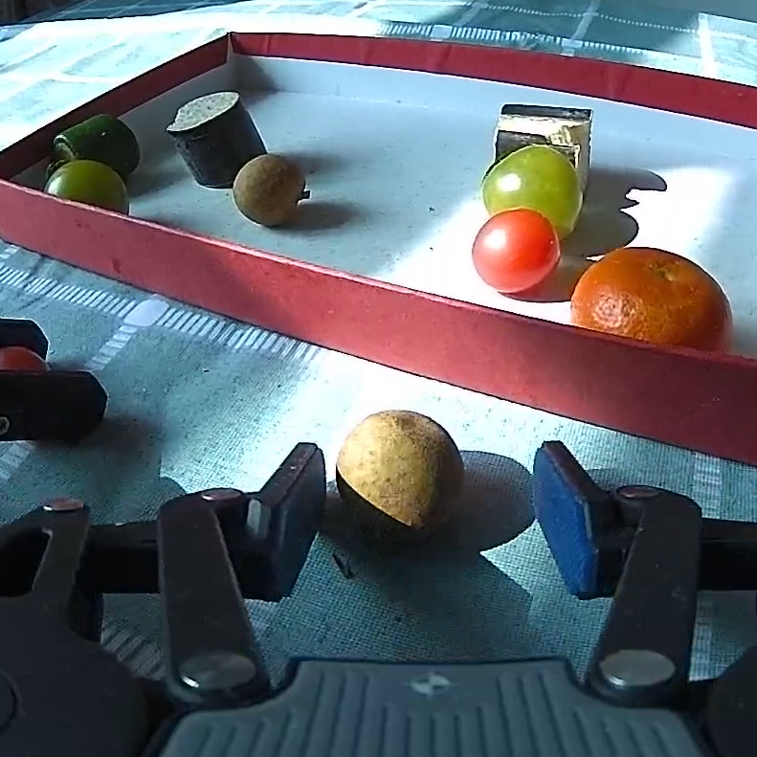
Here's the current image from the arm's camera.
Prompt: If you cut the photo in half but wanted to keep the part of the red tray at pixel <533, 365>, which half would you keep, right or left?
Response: Right

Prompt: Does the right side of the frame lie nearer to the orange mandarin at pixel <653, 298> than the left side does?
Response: Yes

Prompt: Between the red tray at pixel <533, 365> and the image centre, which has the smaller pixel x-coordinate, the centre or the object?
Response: The centre

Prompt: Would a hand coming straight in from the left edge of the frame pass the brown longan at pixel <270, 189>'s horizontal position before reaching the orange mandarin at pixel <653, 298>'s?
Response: Yes

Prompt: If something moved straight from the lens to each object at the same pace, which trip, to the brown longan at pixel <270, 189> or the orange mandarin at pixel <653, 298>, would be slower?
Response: The brown longan

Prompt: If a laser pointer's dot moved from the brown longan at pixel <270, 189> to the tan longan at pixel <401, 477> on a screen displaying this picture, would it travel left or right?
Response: Right

